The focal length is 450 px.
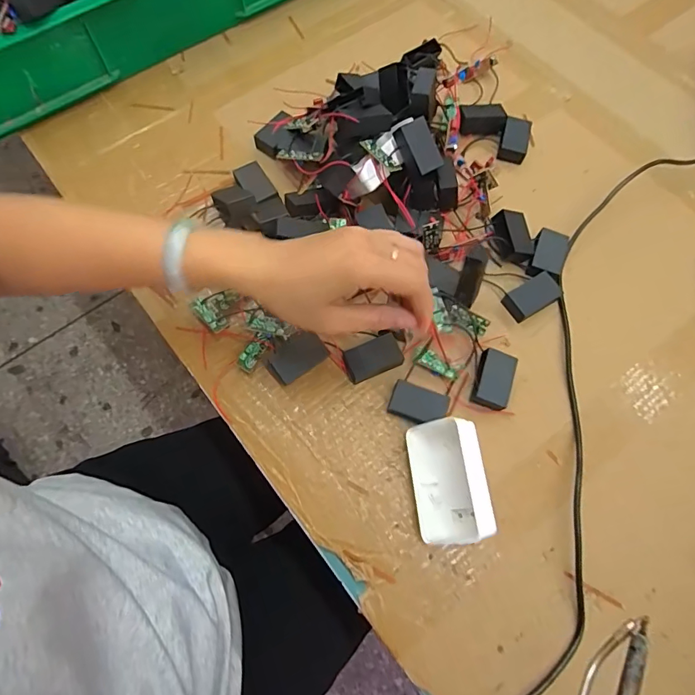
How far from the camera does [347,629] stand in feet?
1.626

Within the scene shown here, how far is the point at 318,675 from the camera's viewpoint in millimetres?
480

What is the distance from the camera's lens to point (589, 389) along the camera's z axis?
40.4 centimetres

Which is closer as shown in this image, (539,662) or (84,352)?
(539,662)

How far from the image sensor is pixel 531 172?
496 mm

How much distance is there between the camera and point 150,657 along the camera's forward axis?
305mm

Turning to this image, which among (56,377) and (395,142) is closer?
(395,142)

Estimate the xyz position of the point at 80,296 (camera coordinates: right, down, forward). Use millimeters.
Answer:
(-748, -143, 1247)

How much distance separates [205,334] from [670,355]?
441mm

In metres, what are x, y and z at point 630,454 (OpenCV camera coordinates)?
(0.246, 0.093, 0.387)

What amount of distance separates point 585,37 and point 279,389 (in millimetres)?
612

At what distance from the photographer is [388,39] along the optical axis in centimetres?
56.6

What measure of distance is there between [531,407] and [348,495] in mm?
180

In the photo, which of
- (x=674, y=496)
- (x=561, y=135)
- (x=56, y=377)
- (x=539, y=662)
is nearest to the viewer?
(x=539, y=662)

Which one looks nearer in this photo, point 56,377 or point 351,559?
point 351,559

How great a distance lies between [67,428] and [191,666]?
3.172 feet

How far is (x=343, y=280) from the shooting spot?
0.288m

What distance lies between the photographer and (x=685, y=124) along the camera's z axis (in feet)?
1.737

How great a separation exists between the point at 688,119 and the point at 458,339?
0.419 meters

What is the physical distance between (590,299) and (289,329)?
0.965 ft

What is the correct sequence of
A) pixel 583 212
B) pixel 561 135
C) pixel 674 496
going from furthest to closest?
pixel 561 135
pixel 583 212
pixel 674 496

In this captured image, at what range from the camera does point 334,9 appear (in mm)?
585

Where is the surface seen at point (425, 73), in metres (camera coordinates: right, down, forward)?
(0.075, -0.261, 0.425)
